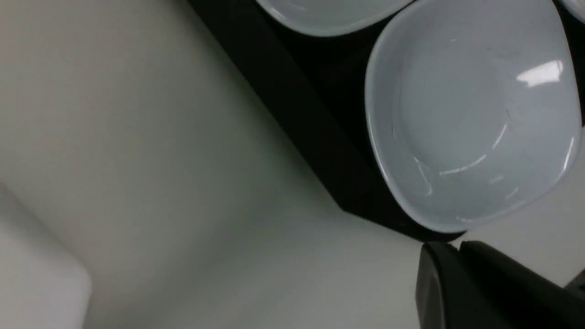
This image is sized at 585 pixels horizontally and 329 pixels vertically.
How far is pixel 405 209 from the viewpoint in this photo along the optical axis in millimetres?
213

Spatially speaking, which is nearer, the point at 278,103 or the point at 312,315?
the point at 278,103

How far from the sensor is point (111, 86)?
0.217m

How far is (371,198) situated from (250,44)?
0.099 meters

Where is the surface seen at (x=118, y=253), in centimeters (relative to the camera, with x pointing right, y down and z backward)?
(-9.7, 4.6, -22.8)

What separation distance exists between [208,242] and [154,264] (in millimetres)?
32

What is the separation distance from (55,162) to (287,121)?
0.123 meters

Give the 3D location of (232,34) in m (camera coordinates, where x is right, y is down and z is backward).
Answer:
(-0.030, -0.065, -0.197)

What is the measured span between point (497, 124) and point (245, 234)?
16.4 cm

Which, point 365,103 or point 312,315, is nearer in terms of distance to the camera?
point 365,103

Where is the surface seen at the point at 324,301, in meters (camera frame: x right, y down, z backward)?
(0.019, 0.082, -0.257)

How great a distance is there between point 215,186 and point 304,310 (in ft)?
0.311

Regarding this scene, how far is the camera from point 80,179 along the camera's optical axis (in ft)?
0.719

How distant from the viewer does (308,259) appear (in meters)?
0.252

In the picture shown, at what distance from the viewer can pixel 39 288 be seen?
0.220 metres

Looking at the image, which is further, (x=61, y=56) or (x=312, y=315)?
(x=312, y=315)

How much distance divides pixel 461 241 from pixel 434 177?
0.064 m

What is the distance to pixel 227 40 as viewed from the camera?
0.647 feet

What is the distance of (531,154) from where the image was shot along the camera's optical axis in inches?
9.53

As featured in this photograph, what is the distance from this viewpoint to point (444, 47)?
0.783ft

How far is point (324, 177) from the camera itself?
211 millimetres
